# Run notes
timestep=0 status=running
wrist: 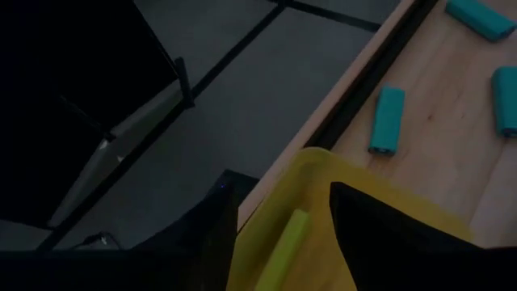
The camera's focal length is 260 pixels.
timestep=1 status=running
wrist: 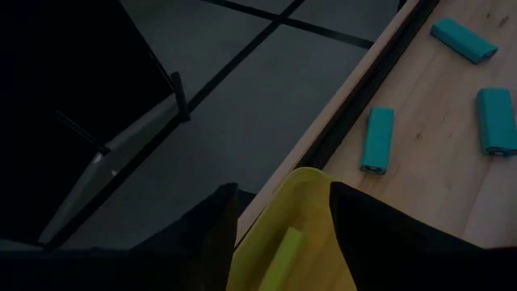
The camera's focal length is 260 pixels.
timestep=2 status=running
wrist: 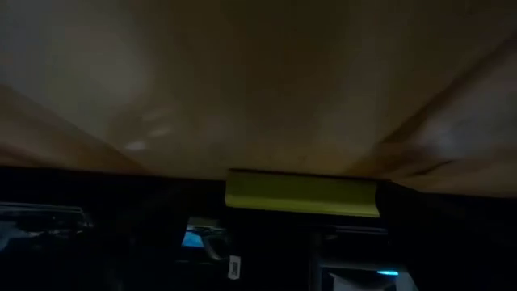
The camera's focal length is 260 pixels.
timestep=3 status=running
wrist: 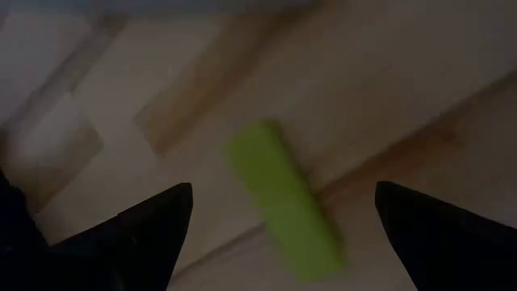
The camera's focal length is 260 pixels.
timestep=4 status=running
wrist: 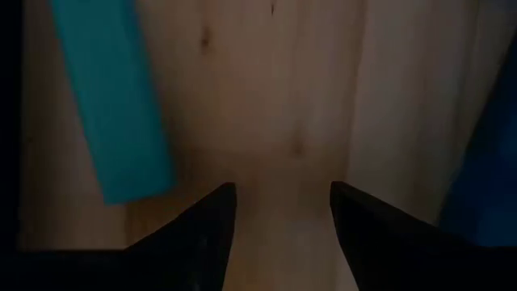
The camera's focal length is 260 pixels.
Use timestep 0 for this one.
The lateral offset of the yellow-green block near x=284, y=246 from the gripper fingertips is 1cm to the right.
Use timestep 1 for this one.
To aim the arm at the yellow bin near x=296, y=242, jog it 2cm to the right and 9cm down.
